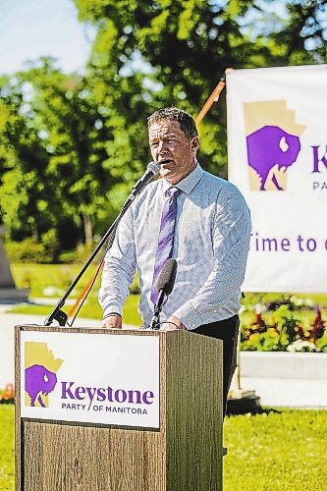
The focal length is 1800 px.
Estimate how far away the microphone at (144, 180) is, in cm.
711.1
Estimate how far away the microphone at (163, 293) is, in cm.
640.6
